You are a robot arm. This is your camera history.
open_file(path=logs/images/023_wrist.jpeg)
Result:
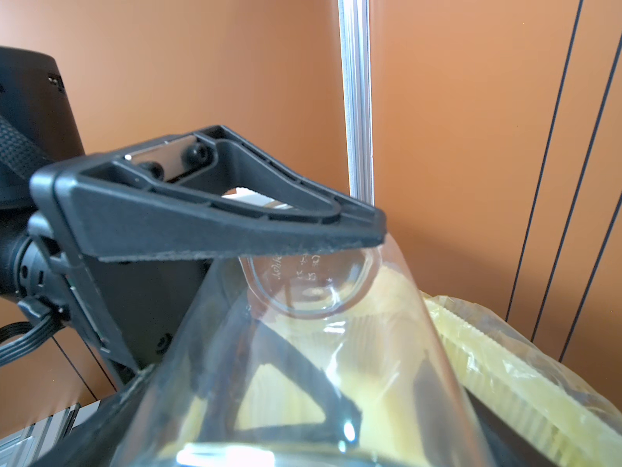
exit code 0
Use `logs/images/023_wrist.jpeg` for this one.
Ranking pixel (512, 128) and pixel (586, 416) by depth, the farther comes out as pixel (512, 128).
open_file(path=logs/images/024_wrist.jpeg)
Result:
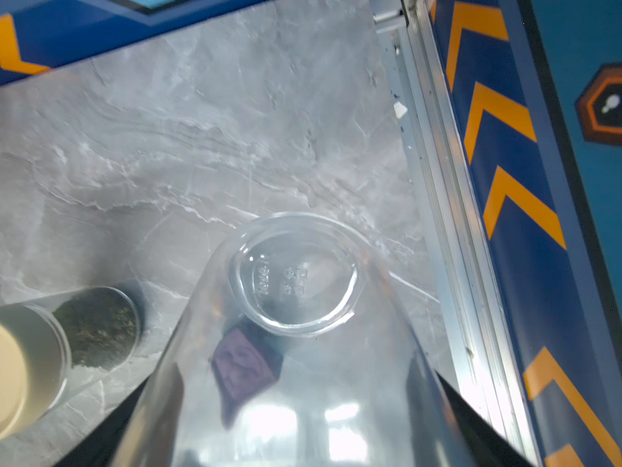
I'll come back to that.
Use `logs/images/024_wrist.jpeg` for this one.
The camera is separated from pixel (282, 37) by 0.280 m.
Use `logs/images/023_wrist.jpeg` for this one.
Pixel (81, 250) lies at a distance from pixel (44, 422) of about 0.713 m.
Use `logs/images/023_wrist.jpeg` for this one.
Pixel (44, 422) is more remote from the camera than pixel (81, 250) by 0.418 m.
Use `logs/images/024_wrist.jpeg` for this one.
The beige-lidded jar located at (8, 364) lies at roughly 0.161 m from the camera.
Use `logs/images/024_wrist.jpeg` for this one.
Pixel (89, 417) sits 0.275 m from the camera.
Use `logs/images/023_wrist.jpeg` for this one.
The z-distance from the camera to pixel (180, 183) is 0.083 m.
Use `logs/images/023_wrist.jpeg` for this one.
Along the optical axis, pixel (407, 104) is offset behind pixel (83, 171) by 0.442 m.
